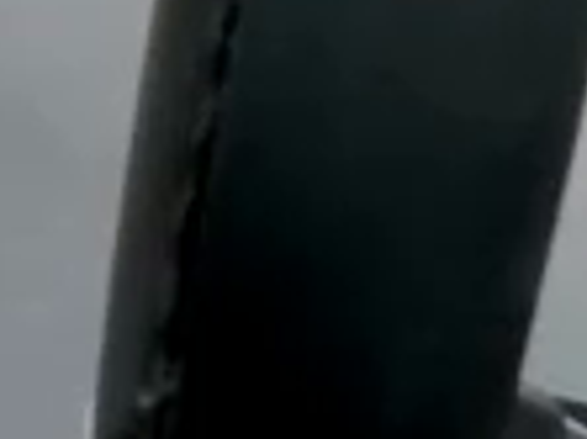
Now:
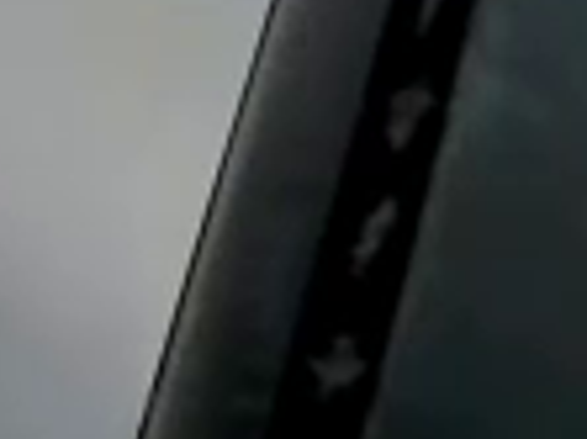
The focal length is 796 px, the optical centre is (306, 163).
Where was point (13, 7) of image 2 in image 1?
out of view
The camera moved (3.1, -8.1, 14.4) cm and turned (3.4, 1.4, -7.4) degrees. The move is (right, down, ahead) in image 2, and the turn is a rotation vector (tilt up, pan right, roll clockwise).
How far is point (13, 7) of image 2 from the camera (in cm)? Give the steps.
In image 1: out of view, so can't triangulate
Depth by eye ≈ 38.1 cm
